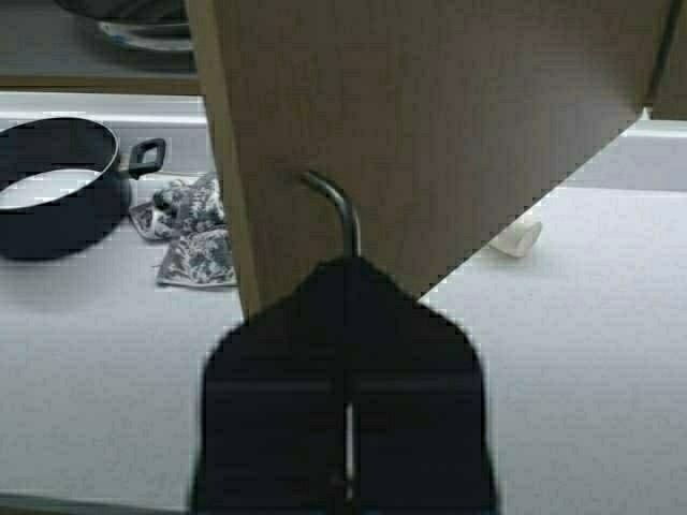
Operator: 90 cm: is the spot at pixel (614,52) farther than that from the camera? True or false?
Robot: false
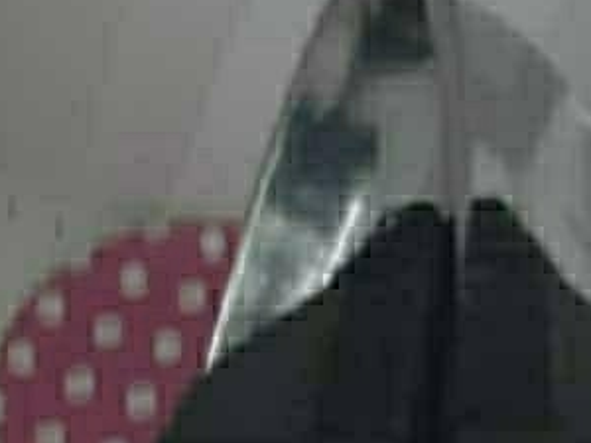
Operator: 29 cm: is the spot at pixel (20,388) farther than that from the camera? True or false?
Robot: true
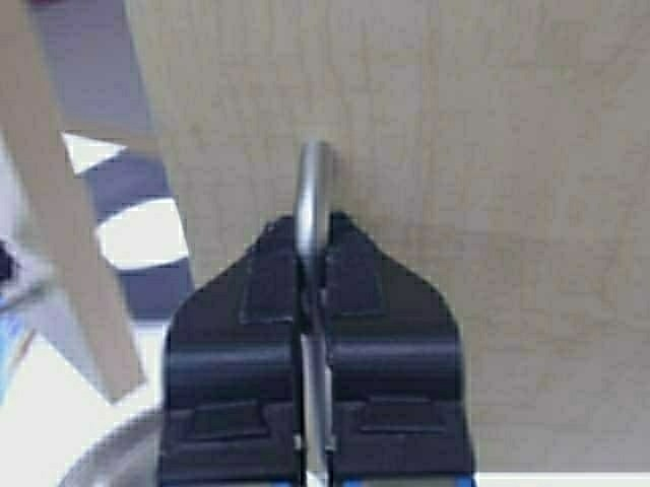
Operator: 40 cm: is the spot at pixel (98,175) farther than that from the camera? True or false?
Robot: true
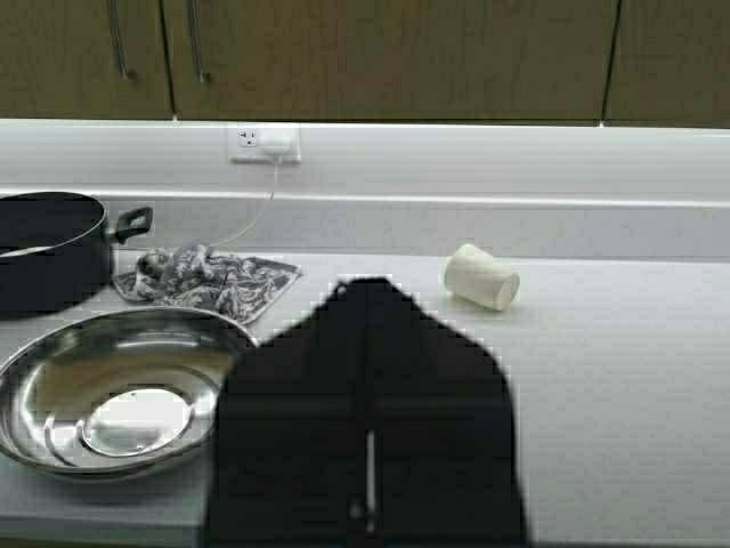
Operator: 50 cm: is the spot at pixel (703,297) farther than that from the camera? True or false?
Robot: true
